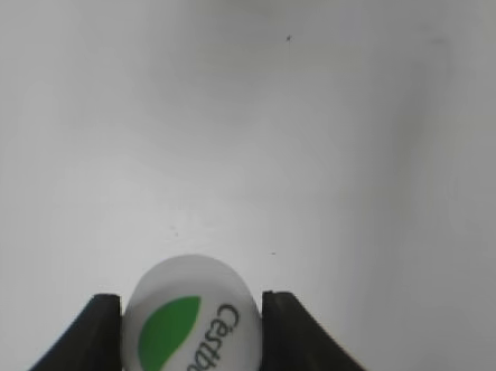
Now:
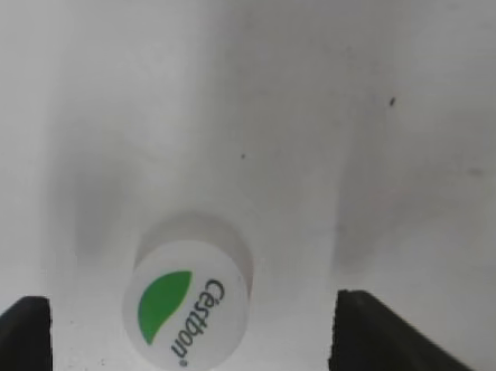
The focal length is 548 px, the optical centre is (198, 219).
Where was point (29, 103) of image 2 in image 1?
[71, 32]
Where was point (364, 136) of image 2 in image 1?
[287, 58]
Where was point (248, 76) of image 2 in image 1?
[213, 17]
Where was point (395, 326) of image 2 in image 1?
on the gripper
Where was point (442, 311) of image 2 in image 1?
[334, 172]
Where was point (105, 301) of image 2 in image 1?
[120, 166]
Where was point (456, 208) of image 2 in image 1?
[343, 105]
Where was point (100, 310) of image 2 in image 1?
[117, 172]
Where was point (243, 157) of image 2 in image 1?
[210, 70]
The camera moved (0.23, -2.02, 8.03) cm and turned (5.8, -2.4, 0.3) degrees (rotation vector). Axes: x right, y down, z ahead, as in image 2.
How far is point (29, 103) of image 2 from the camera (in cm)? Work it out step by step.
In image 1: (71, 32)
Lens distortion: small
Corrected for the turn = (71, 32) rotated by (-5.8, 2.4, -0.3) degrees = (97, 94)
Shift in x = 97 - 29 = 68 px
Pixels from centre = 97 - 198 = -101 px
Depth = (focal length * move right - pixels from centre * move ahead) / shift = (548 * 0.23 - (-101) * 8.03) / 68 = (126.04 - (-811.03)) / 68 = 937.07 / 68 = 13.8 cm
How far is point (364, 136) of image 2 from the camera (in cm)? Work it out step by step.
In image 1: (287, 58)
Lens distortion: small
Corrected for the turn = (287, 58) rotated by (-5.8, 2.4, -0.3) degrees = (308, 115)
Shift in x = 308 - 364 = -56 px
Pixels from centre = 308 - 198 = 110 px
Depth = (focal length * move right - pixels from centre * move ahead) / shift = (548 * 0.23 - 110 * 8.03) / (-56) = (126.04 - 883.3) / (-56) = -757.26 / (-56) = 13.5 cm
